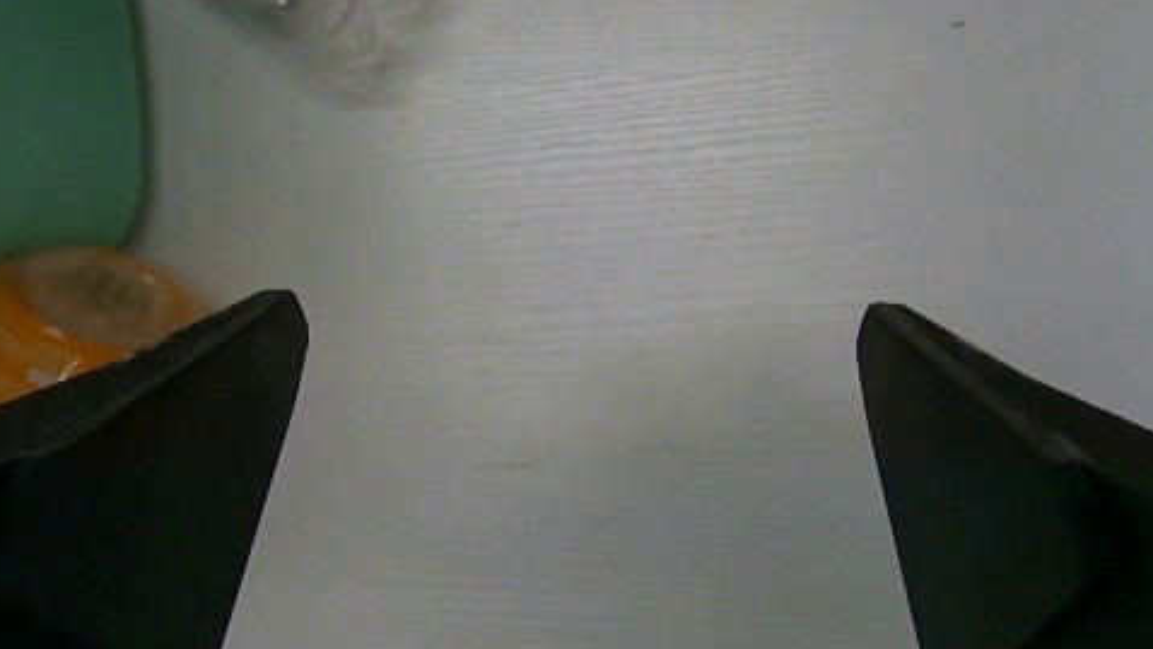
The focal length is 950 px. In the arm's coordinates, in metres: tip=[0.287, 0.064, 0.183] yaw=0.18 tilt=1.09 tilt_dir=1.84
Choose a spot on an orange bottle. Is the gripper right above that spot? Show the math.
Orange bottle: at (63, 314)
Going straight down, the gripper lands at: (682, 371)
Gap right in the image ≈ -0.177 m
Gap up in the image ≈ 0.012 m
Image right, in the arm's axes = (cos(yaw), sin(yaw)) = (cos(0.18), sin(0.18)) = (0.984, 0.179)
Image up, in the arm's axes = (-sin(yaw), cos(yaw)) = (-0.179, 0.984)
Move = gap right · image right + gap up · image up = -0.177 · (0.984, 0.179) + 0.012 · (-0.179, 0.984) = (-0.176, -0.020) m
Goal = tip + move = (0.287, 0.064) + (-0.176, -0.020) = (0.111, 0.044) m
Distance to move = √((-0.176)² + (-0.020)²) = 0.177 m
Lined up (within 0.02 m)? 0.177 ≥ 0.02, so no
